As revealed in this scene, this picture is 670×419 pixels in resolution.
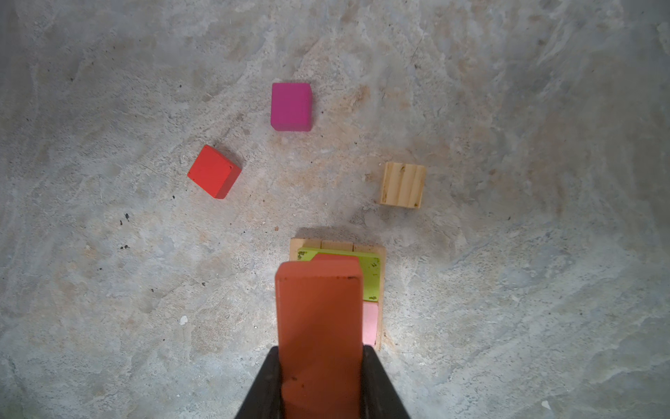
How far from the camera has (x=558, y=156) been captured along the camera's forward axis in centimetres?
17.6

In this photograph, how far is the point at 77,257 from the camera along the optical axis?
0.225 meters

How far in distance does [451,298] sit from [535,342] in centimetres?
6.9

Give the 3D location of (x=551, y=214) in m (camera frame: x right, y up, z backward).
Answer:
(0.174, 0.008, -0.178)

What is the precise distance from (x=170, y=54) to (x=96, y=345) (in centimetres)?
26.4

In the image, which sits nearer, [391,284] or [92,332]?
[391,284]

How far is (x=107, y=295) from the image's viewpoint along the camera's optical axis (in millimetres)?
223

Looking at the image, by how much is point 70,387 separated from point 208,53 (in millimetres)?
327

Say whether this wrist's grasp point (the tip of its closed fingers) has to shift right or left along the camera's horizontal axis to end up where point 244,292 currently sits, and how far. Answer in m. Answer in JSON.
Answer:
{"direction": "left", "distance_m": 0.068}

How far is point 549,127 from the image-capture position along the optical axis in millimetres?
176

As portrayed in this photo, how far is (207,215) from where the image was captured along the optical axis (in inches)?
8.22

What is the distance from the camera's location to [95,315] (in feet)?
0.739

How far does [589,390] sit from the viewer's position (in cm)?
17.8

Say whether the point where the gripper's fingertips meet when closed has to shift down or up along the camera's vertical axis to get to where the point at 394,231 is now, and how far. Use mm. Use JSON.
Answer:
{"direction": "up", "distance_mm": 46}

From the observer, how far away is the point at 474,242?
18.4 centimetres

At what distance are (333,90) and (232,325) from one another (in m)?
0.208

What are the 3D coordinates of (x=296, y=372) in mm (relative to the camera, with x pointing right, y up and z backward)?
(-9, -48, -83)

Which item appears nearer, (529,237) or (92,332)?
(529,237)

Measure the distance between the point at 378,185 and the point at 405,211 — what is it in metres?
0.030

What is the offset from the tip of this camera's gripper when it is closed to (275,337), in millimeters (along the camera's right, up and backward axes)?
(-41, -40, -111)

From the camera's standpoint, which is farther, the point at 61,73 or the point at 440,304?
the point at 61,73

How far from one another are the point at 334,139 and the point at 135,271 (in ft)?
0.702

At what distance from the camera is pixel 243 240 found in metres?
0.206

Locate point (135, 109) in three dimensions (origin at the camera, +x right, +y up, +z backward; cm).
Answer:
(-17.0, 10.0, -21.4)

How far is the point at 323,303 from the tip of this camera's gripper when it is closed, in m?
0.030
